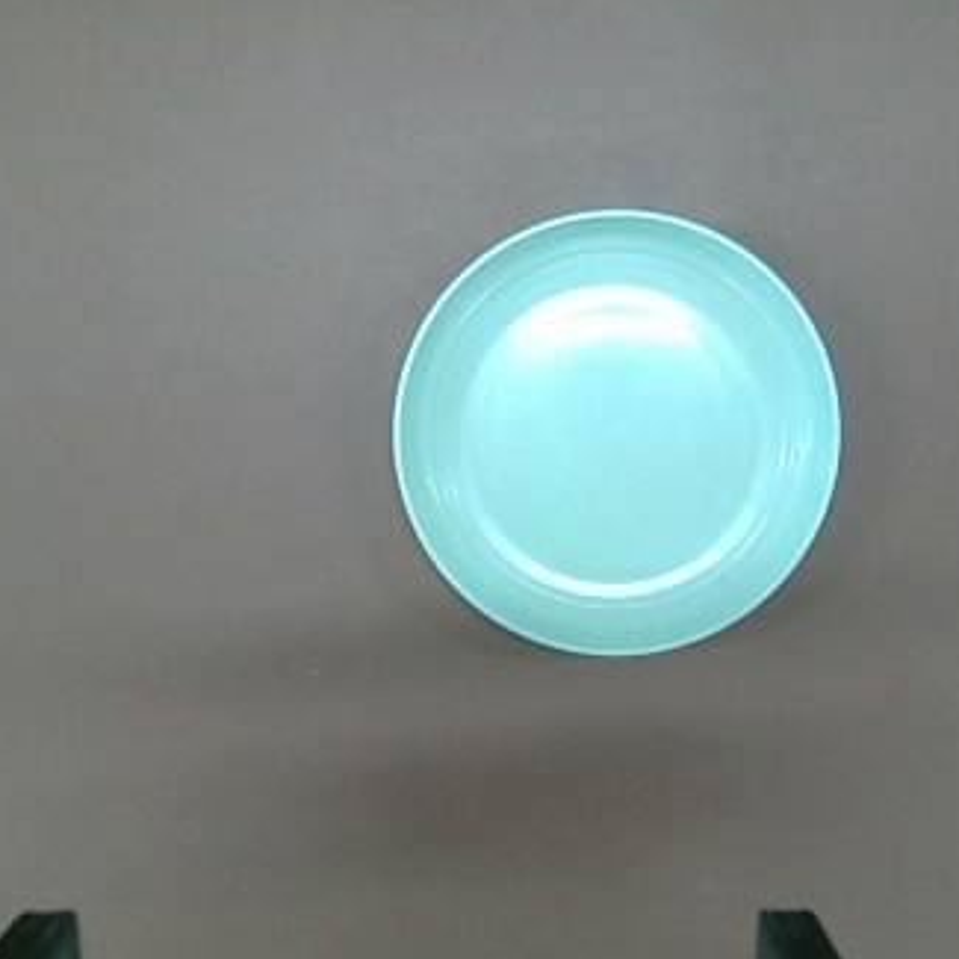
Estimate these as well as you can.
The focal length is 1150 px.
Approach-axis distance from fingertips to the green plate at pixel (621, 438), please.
36.9 centimetres
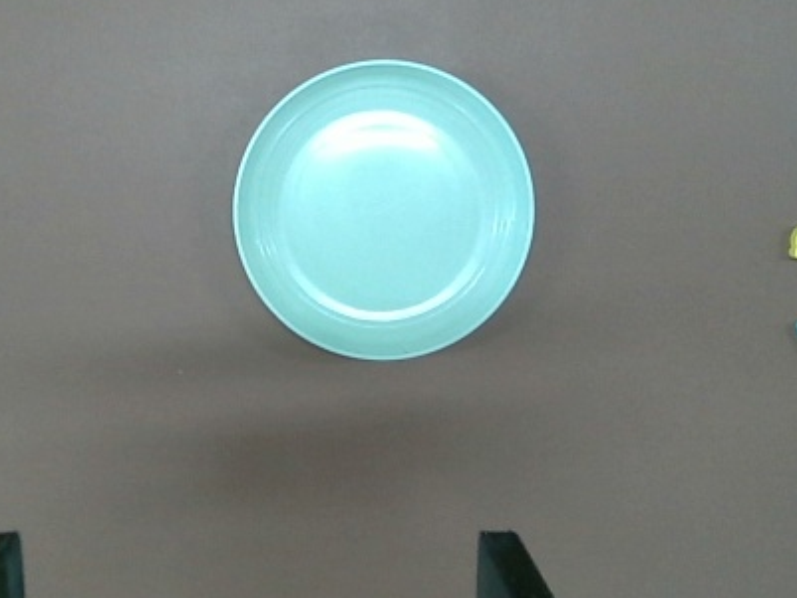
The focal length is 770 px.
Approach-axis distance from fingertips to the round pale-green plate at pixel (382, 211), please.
36.9 centimetres
